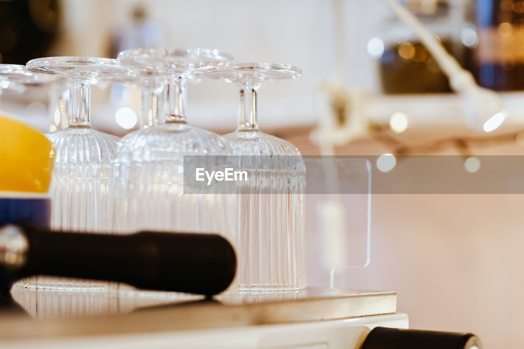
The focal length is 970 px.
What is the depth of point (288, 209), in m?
0.64
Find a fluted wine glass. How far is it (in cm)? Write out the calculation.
Position in the image: (266, 188)
Opposite edges: (250, 63), (278, 289)
Size in pixels = sqrt((278 - 250)^2 + (289 - 63)^2) = 228 px
Real size ≈ 14.9 cm
Depth = focal length * real size / size in pixels = 970 * 14.9 / 228 = 63.4 cm
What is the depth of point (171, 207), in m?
0.59
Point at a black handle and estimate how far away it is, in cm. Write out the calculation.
Position in the image: (134, 259)
Opposite edges: (28, 252), (235, 266)
Size in pixels = sqrt((235 - 28)^2 + (266 - 252)^2) = 207 px
Real size ≈ 10.8 cm
Depth = focal length * real size / size in pixels = 970 * 10.8 / 207 = 50.6 cm
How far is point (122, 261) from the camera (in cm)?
49.8
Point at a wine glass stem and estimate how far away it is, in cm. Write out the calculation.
Position in the image: (80, 102)
Opposite edges: (79, 126), (80, 78)
Size in pixels = sqrt((80 - 79)^2 + (126 - 78)^2) = 48 px
Real size ≈ 3.2 cm
Depth = focal length * real size / size in pixels = 970 * 3.2 / 48 = 64.7 cm
